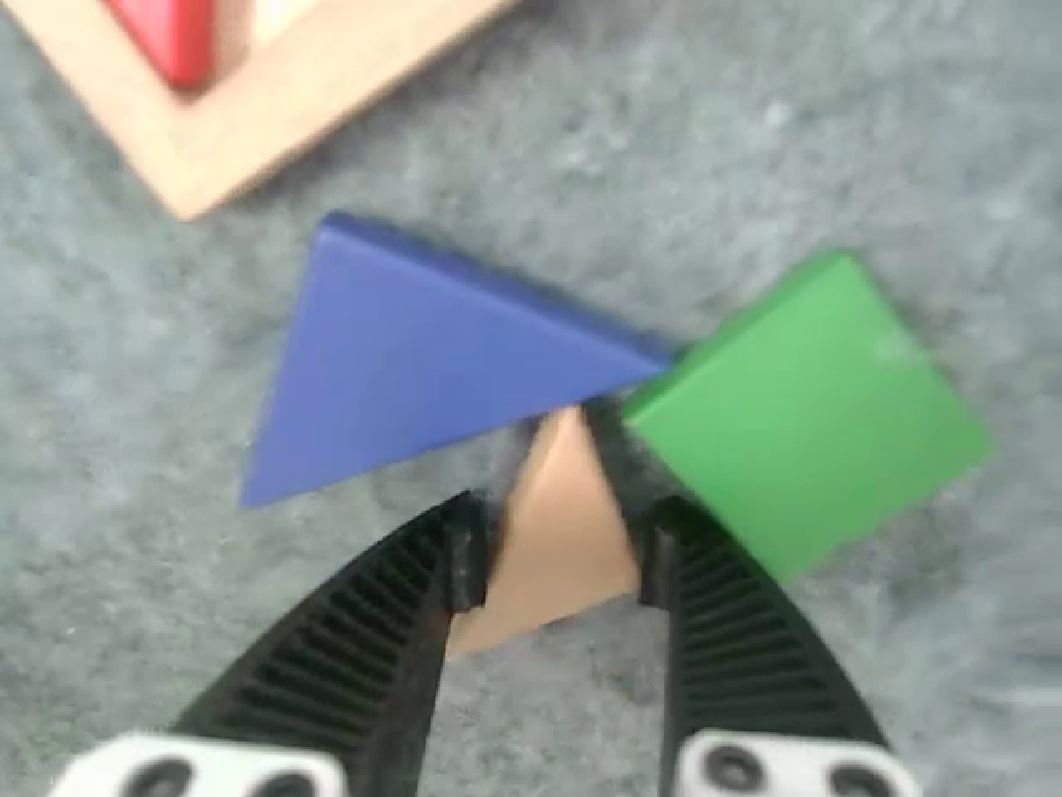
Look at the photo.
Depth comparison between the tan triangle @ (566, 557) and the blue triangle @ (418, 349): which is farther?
the tan triangle
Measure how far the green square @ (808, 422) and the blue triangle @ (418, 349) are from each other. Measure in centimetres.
5.7 centimetres
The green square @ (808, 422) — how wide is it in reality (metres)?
0.037 metres
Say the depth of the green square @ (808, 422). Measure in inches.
4.3 inches
